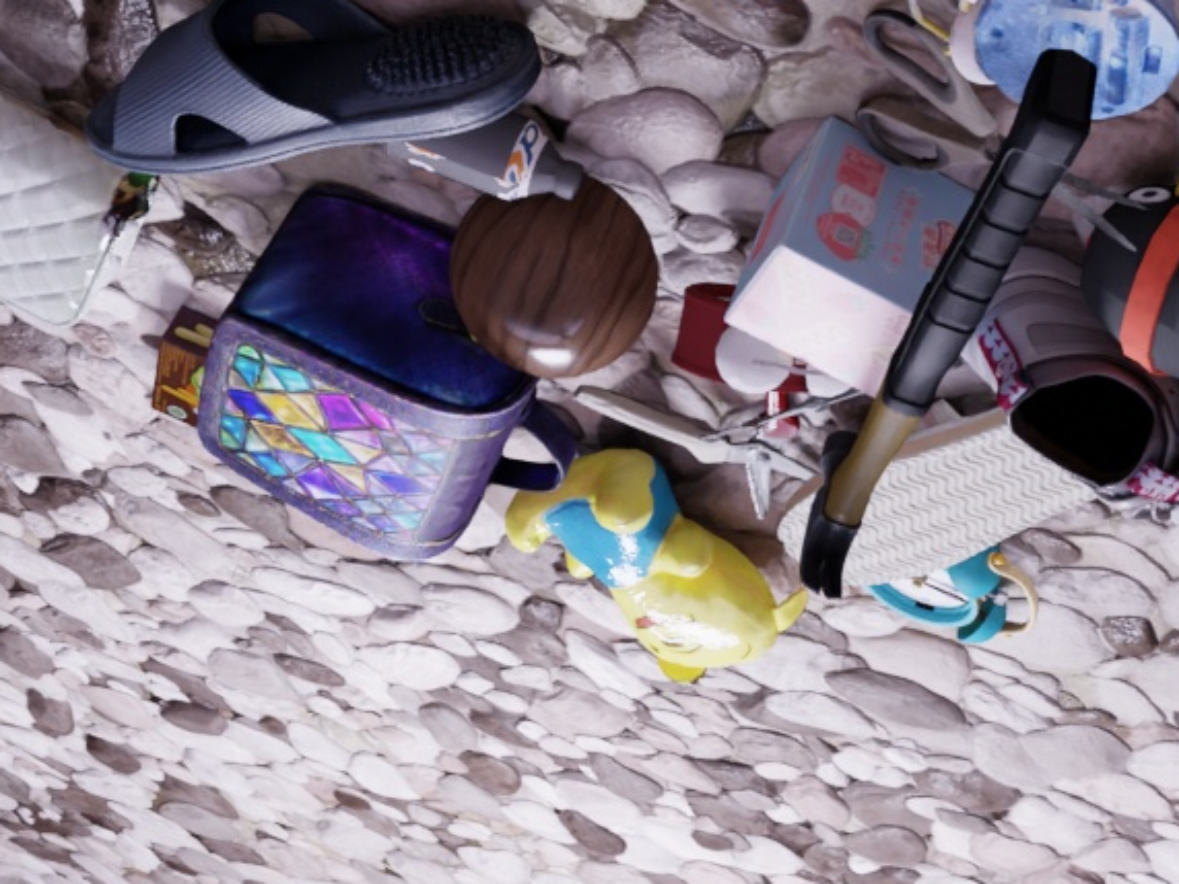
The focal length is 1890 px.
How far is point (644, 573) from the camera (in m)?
1.24
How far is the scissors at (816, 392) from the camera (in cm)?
105.4
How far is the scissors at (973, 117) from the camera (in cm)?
89.4
